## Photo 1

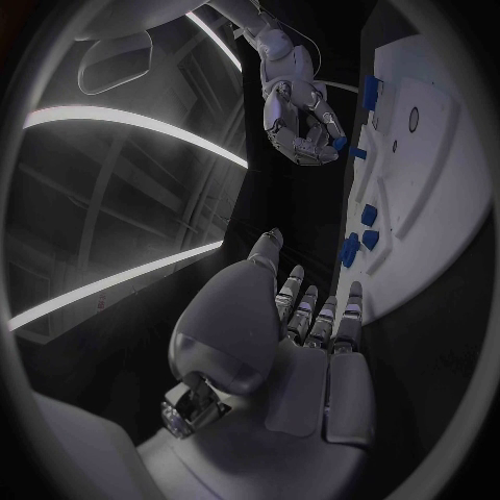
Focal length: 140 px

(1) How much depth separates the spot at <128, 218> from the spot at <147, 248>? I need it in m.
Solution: 0.44 m
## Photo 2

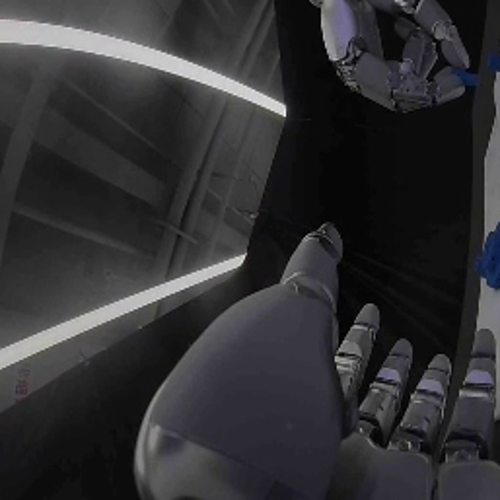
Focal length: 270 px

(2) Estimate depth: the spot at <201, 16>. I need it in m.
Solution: 2.47 m
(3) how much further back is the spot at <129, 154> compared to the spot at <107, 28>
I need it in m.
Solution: 0.54 m
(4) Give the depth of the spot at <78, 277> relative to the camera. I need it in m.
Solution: 2.07 m
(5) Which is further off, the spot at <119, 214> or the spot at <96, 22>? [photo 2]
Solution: the spot at <119, 214>
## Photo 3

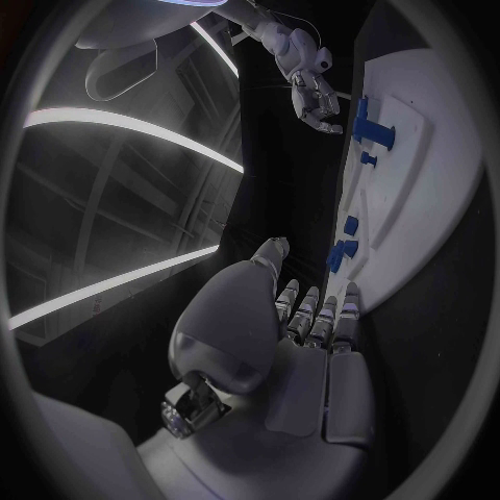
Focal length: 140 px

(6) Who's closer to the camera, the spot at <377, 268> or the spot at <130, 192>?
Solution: the spot at <377, 268>
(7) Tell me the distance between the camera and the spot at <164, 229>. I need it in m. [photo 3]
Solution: 2.36 m
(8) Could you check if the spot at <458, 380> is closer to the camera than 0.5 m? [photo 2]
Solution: yes
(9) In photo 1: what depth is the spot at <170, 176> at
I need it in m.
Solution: 2.10 m
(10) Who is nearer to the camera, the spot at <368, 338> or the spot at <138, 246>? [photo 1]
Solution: the spot at <368, 338>
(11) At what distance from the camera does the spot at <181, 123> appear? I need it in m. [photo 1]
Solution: 1.90 m
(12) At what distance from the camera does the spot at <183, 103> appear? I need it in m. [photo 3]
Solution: 1.80 m
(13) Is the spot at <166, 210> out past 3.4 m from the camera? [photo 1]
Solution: no
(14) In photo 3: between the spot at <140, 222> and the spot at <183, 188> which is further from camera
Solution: the spot at <183, 188>
